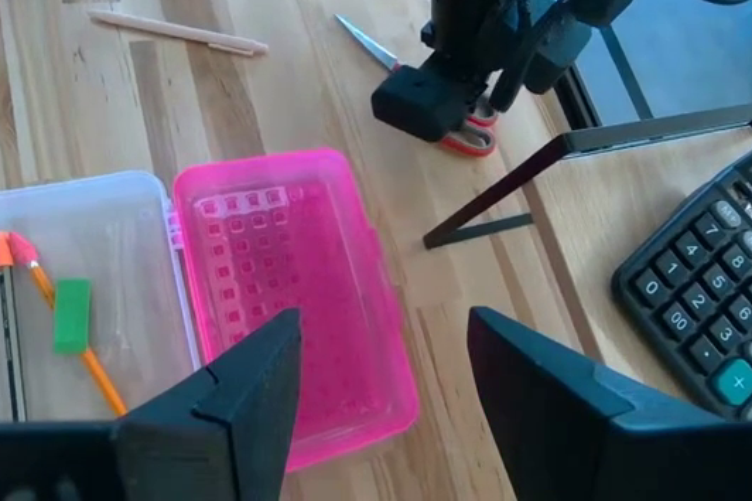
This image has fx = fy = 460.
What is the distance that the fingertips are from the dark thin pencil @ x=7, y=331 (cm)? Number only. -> 30.1
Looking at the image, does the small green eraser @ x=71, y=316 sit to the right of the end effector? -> no
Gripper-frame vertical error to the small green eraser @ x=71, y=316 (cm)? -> down by 8.9
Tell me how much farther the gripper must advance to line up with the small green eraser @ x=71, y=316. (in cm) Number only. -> 16.5
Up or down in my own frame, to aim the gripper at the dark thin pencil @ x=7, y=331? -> down
